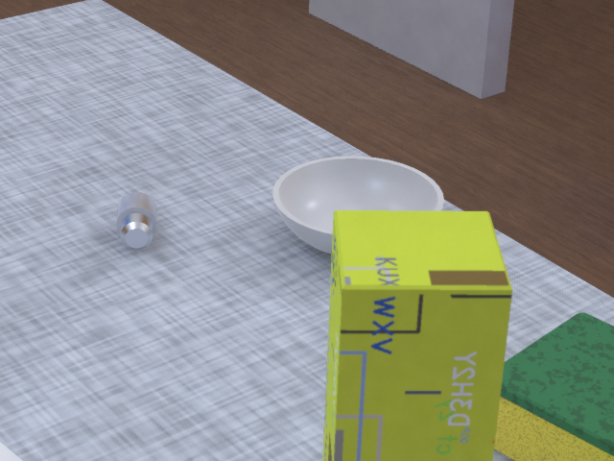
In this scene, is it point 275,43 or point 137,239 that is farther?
point 275,43

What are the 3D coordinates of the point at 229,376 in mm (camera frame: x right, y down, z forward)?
(-34, 65, 647)

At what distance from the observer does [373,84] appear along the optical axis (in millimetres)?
3230

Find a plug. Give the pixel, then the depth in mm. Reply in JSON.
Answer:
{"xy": [136, 220], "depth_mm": 729}

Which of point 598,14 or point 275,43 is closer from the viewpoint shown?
point 275,43

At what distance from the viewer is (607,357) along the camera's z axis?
0.608 meters

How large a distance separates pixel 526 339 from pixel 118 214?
0.708ft

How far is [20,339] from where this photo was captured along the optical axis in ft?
2.189

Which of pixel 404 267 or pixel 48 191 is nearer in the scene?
pixel 404 267

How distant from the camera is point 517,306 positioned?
0.704m

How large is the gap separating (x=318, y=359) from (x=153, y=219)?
5.23 inches

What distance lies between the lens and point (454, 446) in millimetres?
375

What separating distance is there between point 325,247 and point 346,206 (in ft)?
0.201

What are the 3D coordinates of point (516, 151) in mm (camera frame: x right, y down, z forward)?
(427, -161, 2963)

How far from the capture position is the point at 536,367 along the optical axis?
1.970ft

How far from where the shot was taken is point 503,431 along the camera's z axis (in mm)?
597

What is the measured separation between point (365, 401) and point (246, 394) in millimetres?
273

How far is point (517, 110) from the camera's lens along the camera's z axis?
3.134 metres
